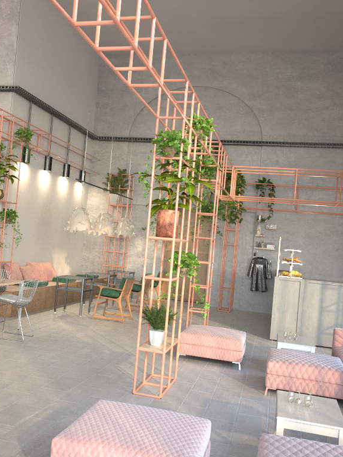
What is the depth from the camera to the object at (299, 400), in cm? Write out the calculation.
Edge pixels: (288, 398), (312, 402)
True size parallel to the image plane ~ 21.2 cm
Apparent size = sqrt((312 - 288)**2 + (402 - 398)**2) = 24 px
Focal length ~ 530 px
Distance from the camera = focal length * true size / apparent size = 530 * 21.2 / 24 = 468.2 cm
